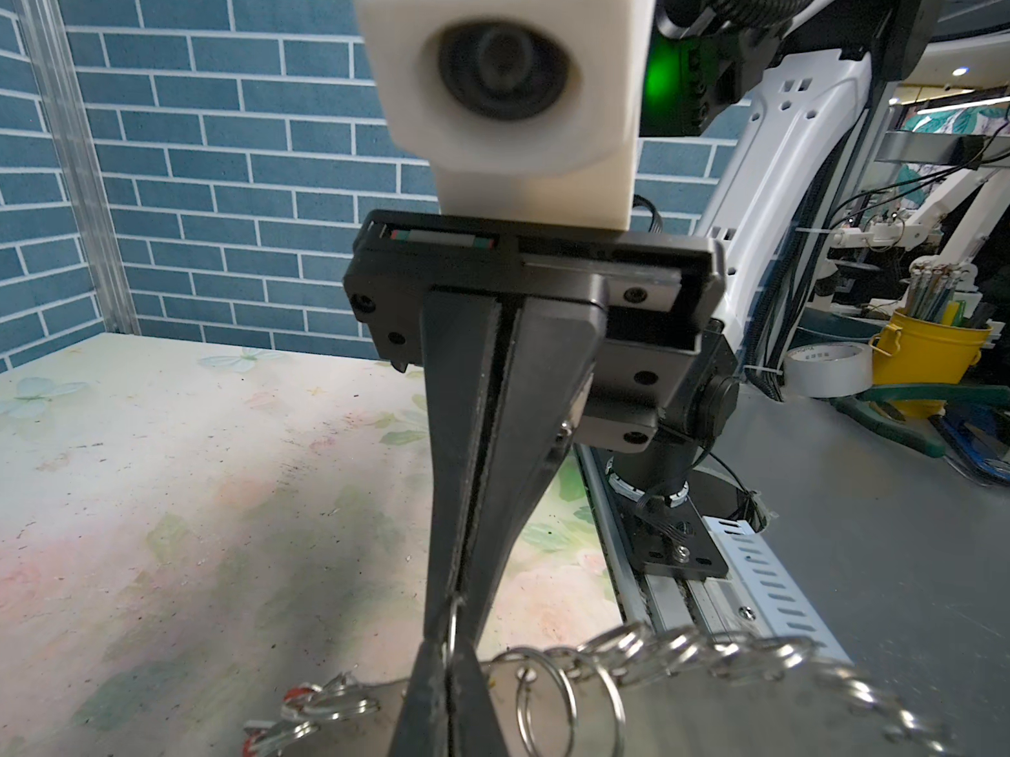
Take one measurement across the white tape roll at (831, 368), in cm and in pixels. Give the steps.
Physical size ≈ 7.2 cm
Opposite edges: (827, 344), (829, 398)
Apparent size = √((829 − 827)² + (398 − 344)²) = 54 px
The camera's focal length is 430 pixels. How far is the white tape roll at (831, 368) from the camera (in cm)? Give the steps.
Distance from the camera = focal length × physical size / apparent size = 430 × 7.2 / 54 = 57.3 cm
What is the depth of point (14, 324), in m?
0.582
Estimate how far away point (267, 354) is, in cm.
63.8
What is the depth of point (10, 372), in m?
0.545
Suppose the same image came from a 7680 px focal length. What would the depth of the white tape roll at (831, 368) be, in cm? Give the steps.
Distance from the camera = focal length × physical size / apparent size = 7680 × 7.2 / 54 = 1024.0 cm
